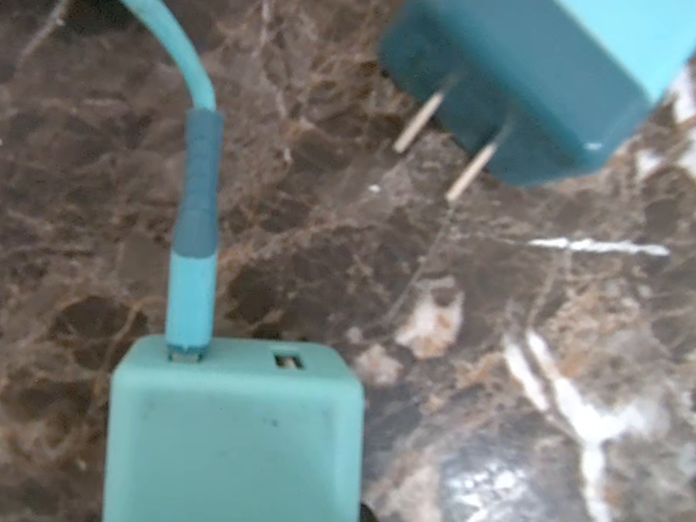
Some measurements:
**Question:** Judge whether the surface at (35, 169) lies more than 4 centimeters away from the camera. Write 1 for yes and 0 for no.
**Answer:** 1

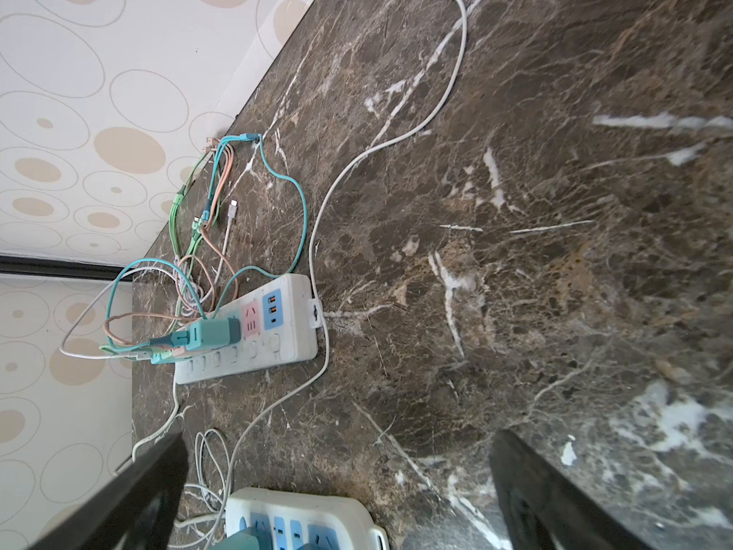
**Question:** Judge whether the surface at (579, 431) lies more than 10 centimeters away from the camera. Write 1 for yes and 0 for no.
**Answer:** 1

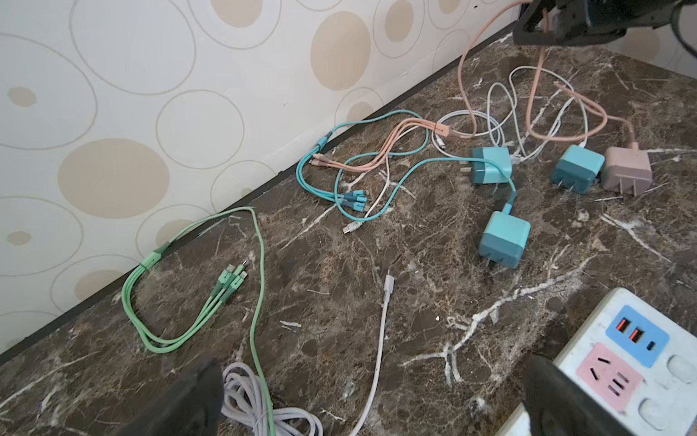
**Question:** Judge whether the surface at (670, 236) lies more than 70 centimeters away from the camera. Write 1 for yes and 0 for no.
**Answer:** 0

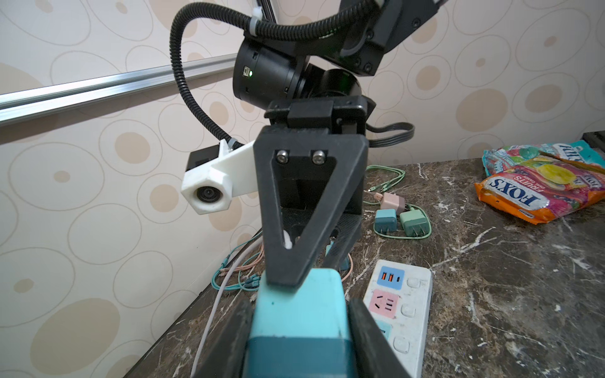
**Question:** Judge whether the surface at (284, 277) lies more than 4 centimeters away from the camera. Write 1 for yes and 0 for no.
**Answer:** 1

